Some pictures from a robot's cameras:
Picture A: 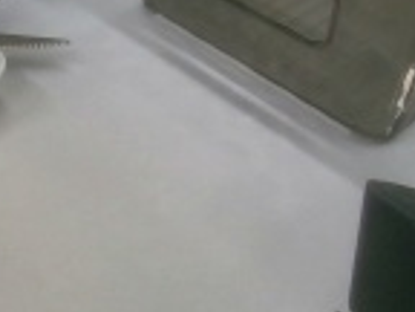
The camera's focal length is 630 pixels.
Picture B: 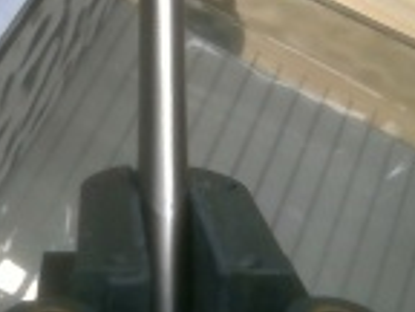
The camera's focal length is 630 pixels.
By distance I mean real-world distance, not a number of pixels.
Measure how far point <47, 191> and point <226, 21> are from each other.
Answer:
Roughly 10.0 cm
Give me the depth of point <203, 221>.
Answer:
Roughly 8.7 cm
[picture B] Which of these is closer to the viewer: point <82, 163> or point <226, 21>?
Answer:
Point <82, 163>
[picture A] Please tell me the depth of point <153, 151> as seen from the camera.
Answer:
Roughly 26.3 cm
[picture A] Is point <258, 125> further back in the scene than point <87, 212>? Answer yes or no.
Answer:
Yes
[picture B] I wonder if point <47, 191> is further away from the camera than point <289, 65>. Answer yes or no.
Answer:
No
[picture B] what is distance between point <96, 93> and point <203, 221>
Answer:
Roughly 15.3 cm
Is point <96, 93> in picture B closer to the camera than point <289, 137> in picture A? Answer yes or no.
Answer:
Yes
